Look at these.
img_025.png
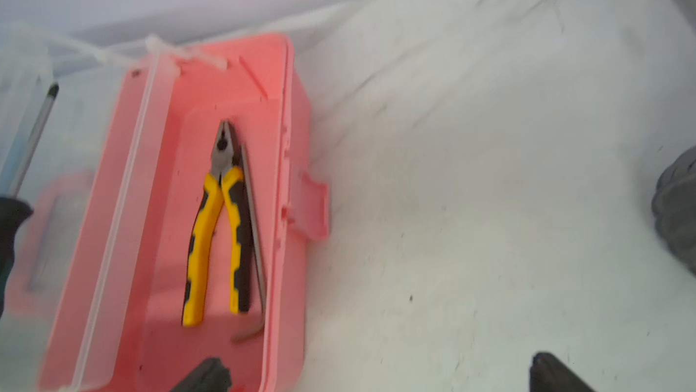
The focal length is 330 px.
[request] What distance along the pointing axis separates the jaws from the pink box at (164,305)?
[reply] 148 millimeters
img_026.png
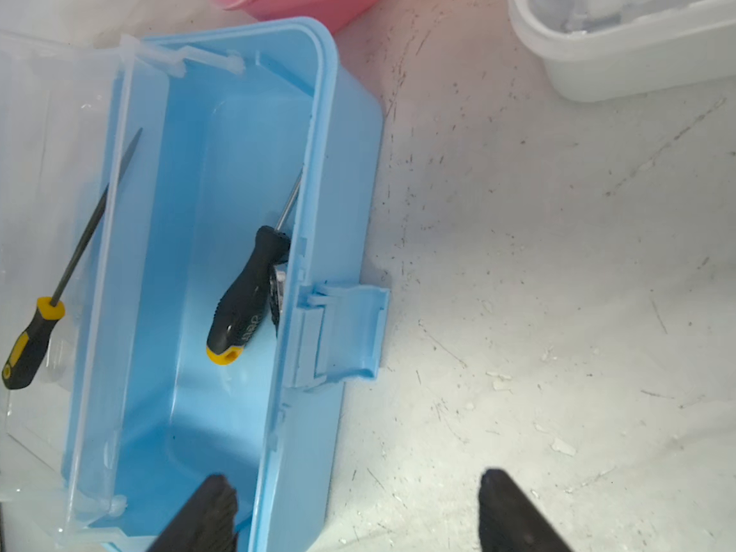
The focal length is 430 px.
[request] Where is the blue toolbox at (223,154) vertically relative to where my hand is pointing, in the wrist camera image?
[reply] Up 9 millimeters
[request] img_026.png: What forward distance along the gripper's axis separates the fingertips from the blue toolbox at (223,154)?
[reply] 243 millimeters
